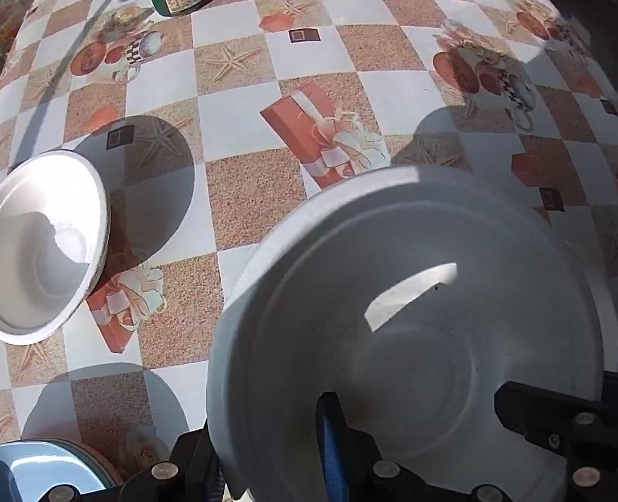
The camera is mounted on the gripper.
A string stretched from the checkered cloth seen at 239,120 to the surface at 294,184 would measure 6.8 centimeters.
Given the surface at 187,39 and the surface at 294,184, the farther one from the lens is the surface at 187,39.
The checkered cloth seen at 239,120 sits 24.7 centimeters from the camera.
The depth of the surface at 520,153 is 25.3 centimeters.
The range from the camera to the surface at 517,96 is 27.1 centimeters.
